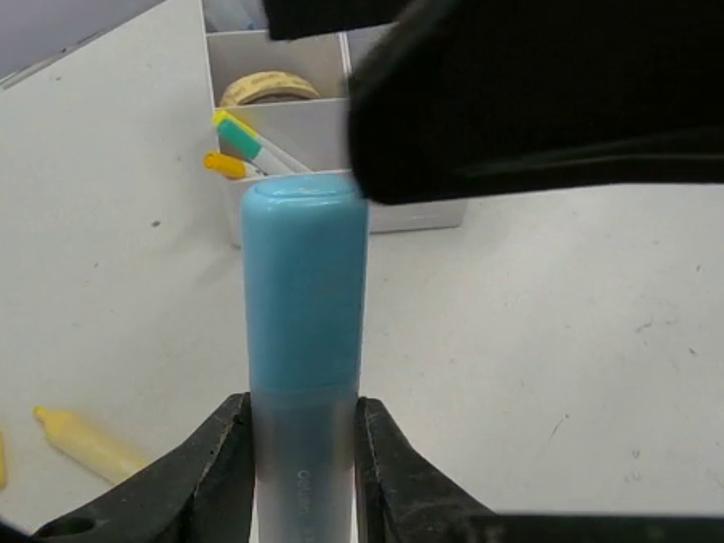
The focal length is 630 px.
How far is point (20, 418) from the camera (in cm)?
39.5
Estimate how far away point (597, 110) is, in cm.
6.6
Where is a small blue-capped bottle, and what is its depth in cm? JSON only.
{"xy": [304, 222], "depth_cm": 11.1}
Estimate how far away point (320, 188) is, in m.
0.11
